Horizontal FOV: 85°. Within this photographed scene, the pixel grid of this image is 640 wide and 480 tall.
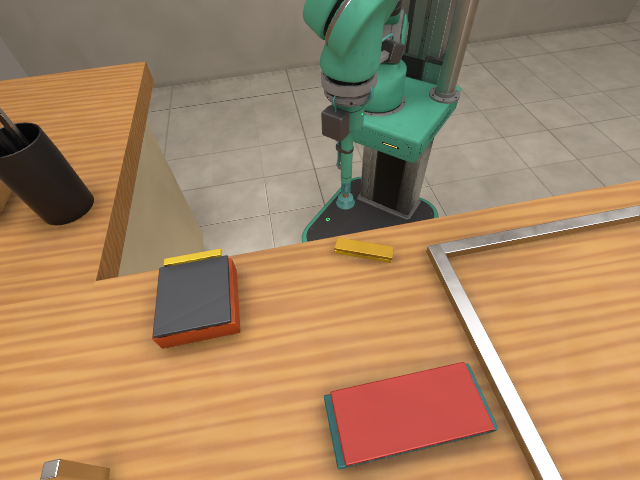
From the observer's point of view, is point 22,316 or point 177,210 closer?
point 22,316

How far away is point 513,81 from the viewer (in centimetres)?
275.6

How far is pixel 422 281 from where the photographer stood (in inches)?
24.96

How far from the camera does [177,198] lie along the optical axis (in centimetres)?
153.0

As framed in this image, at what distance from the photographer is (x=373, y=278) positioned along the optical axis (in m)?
0.642

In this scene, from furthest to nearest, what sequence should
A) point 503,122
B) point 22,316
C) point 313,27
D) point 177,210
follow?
point 503,122 > point 177,210 > point 22,316 > point 313,27

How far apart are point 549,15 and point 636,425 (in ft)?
12.525

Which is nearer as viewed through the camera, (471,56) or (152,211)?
(152,211)

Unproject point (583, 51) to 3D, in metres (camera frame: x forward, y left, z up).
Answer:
(2.998, -2.245, 1.606)

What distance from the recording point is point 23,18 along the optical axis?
94.85 inches

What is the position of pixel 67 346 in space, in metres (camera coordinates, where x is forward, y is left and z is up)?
(0.588, 0.422, -0.178)

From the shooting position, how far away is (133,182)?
92.3 centimetres

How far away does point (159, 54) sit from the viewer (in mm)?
2747

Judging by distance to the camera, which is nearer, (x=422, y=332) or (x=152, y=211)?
(x=422, y=332)

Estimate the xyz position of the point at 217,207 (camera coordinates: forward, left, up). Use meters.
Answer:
(2.060, 0.600, 0.190)

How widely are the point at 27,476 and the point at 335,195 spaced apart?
142.8cm

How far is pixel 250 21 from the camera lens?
8.840 feet

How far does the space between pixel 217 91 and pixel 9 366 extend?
8.887ft

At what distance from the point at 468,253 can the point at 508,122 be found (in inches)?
87.12

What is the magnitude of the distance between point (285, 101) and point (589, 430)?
2685 millimetres

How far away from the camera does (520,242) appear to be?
0.671m

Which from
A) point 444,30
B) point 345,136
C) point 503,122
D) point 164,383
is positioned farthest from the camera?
point 503,122

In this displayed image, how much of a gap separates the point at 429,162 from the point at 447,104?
1.231m
